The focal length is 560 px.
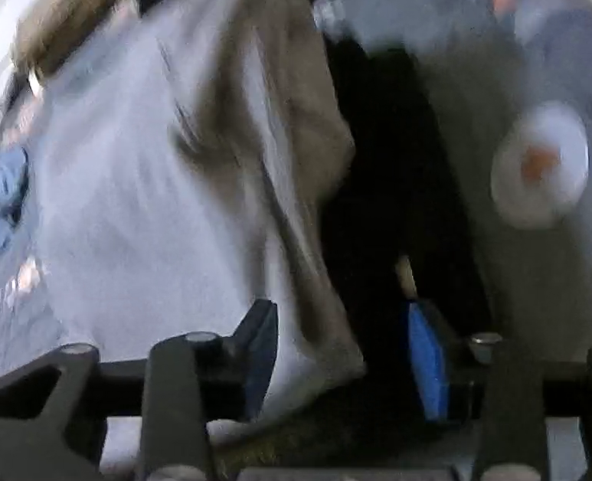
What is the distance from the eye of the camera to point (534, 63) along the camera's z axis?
33.6 cm

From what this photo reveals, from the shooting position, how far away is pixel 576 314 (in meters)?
0.240

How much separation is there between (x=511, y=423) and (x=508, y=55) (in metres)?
0.348

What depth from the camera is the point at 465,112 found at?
0.366 meters

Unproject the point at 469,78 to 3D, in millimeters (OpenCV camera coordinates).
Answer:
(123, -114, 378)

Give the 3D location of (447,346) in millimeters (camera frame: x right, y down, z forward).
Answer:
(27, 19, 98)

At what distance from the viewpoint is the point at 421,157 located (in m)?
0.338

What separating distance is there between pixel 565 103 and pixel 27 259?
2.290 ft

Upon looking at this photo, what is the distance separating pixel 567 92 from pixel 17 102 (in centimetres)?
190.0

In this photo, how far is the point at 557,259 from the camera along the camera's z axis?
262 millimetres

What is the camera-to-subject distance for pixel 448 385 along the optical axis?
8.9 cm

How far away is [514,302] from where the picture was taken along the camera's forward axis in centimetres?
26.9

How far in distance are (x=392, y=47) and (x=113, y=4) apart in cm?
128.9

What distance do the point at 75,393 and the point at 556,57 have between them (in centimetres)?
34.2

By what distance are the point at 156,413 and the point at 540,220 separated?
0.842 feet

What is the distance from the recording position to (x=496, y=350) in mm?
91

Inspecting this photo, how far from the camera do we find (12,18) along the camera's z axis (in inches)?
69.26

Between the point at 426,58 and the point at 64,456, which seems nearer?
the point at 64,456

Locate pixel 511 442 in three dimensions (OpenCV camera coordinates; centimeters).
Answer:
(2.6, 2.6, 6.5)
